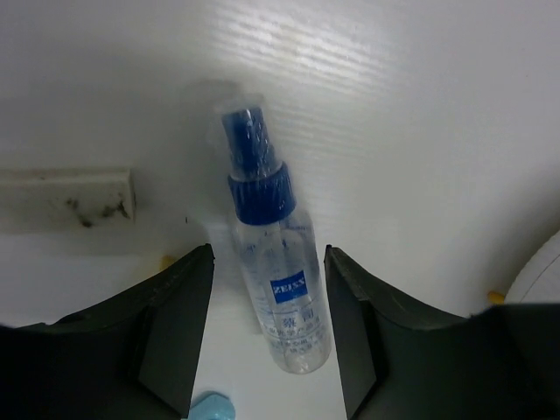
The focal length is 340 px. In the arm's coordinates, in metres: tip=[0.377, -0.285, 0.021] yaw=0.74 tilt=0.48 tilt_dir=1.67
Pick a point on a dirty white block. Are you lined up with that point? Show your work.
Dirty white block: at (66, 197)
Where the gripper would land: (267, 253)
Gap right in the picture ≈ -0.069 m
Gap up in the picture ≈ 0.036 m
Picture right, in the arm's axes = (cos(yaw), sin(yaw)) = (cos(0.74), sin(0.74)) = (0.738, 0.674)
Picture up, in the arm's axes = (-sin(yaw), cos(yaw)) = (-0.674, 0.738)
Move = gap right · picture right + gap up · picture up = -0.069 · (0.738, 0.674) + 0.036 · (-0.674, 0.738) = (-0.075, -0.020) m
New position = tip + move = (0.377, -0.285) + (-0.075, -0.020) = (0.302, -0.305) m
Length of the move = √((-0.075)² + (-0.020)²) = 0.078 m
Lined up (within 0.02 m)? 0.078 ≥ 0.02, so no
